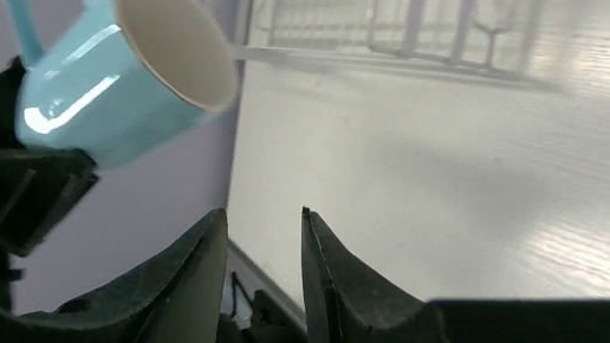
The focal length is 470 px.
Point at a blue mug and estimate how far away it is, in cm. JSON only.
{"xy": [142, 65], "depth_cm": 20.6}
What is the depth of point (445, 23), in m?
0.44
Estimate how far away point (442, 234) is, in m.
0.44
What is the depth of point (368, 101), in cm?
53.4
